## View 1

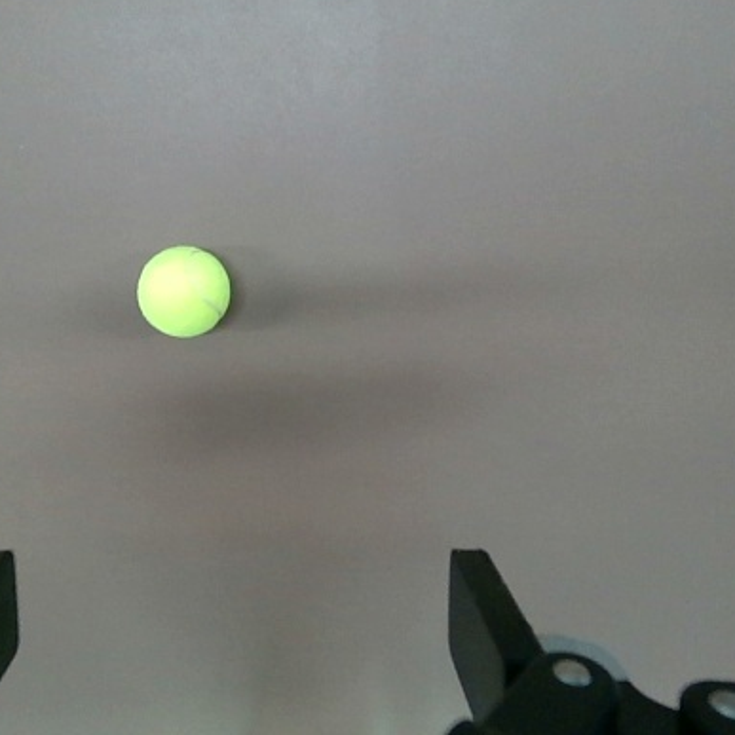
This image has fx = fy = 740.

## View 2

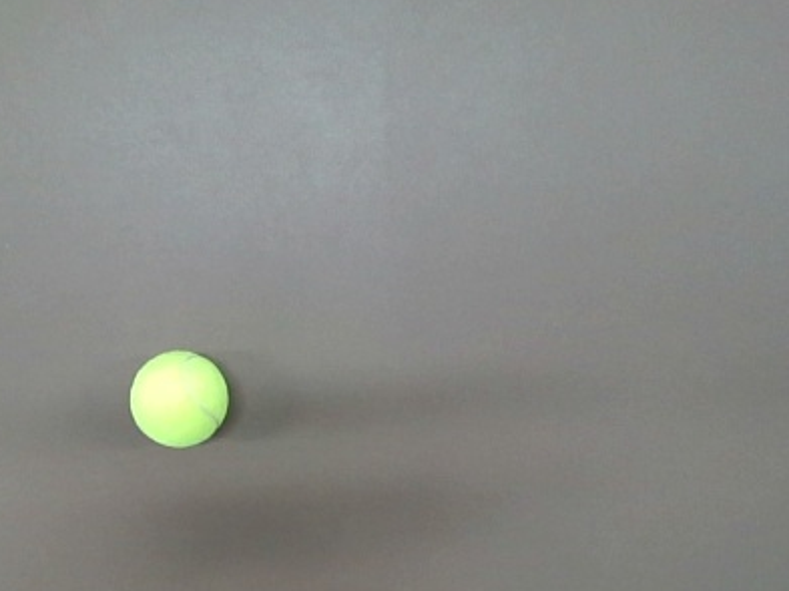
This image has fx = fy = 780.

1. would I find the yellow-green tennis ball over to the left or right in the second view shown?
left
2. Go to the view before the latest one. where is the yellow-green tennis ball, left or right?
left
